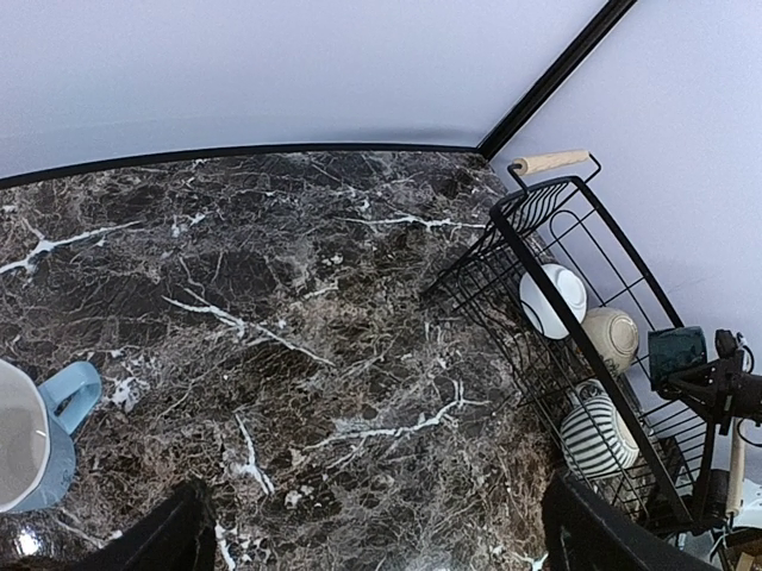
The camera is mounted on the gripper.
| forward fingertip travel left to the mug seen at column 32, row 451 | 8 centimetres |
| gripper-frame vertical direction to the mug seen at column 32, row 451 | down |
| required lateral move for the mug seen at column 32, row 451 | left |
